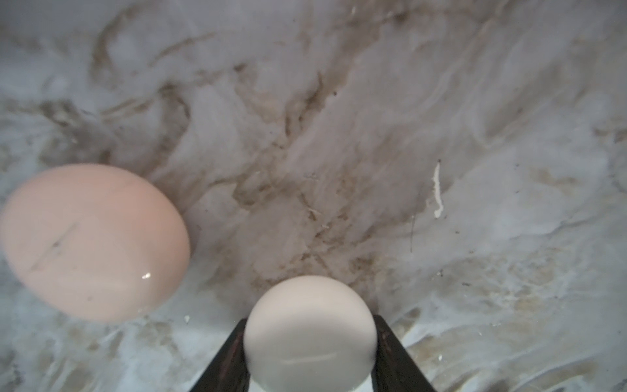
1. i need the depth for the spot at column 316, row 244
A rough figure will do.
8 cm
2. How far does the spot at column 518, row 181 lie from the point of view of this shot? A rough figure will do.
8 cm
3. Compute the depth of the spot at column 387, row 294 in camera coordinates. A rough figure will do.
9 cm
